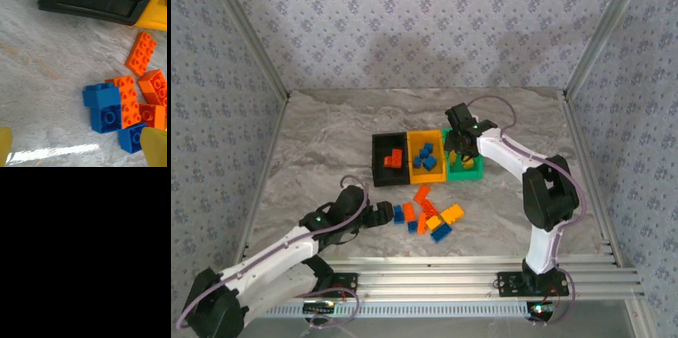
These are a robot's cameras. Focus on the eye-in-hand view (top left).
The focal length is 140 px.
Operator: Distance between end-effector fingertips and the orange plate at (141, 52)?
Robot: 16.3 centimeters
